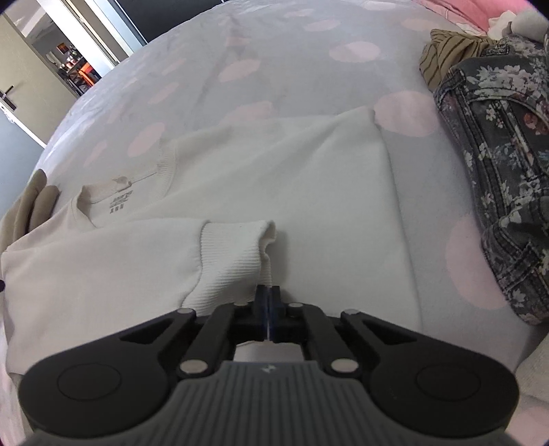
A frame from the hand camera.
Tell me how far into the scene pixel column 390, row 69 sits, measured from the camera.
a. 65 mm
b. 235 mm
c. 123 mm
b.
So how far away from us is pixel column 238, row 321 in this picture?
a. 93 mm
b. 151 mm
a.
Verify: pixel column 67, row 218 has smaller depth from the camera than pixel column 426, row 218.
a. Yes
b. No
b.
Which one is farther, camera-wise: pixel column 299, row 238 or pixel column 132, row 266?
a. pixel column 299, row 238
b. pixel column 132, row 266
b.
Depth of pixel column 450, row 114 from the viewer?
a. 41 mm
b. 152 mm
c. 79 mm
b.
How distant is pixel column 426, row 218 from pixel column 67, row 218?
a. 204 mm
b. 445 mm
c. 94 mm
b.
